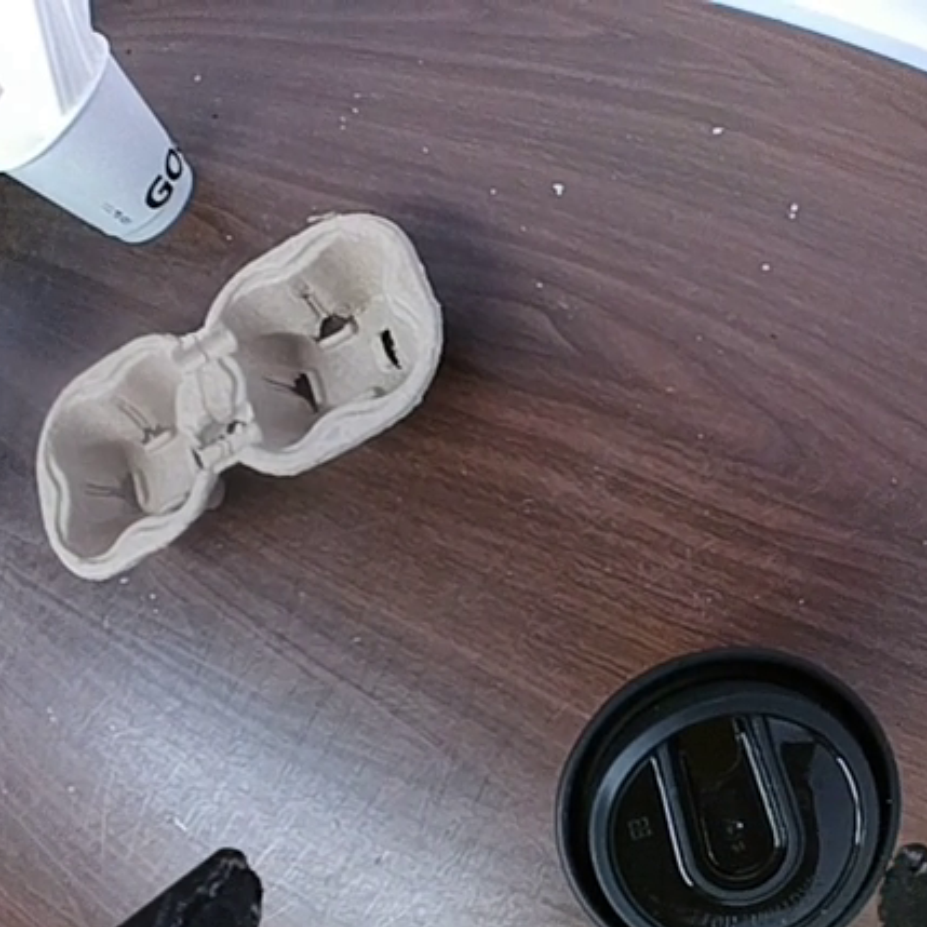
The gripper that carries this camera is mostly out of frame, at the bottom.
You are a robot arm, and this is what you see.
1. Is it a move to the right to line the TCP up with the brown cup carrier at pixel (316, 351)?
No.
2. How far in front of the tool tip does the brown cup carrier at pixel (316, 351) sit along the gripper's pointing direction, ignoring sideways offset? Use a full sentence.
The along-axis distance from the fingertips to the brown cup carrier at pixel (316, 351) works out to 0.270 m.
